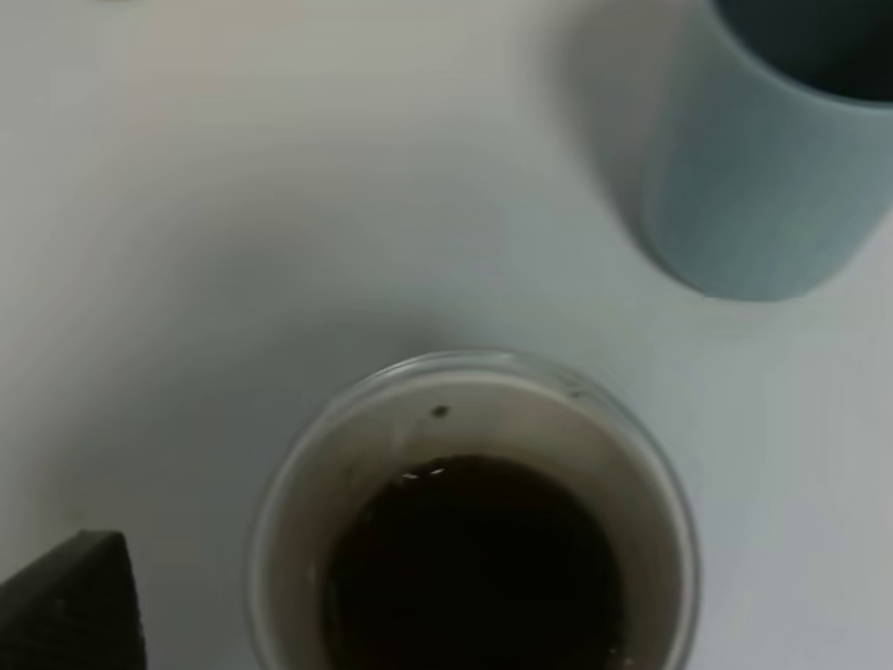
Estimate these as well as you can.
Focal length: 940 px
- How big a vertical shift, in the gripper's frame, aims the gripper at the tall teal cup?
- 5.6 cm up
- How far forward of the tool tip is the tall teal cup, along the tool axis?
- 6.5 cm
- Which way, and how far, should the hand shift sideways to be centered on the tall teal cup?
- 4.7 cm to the right
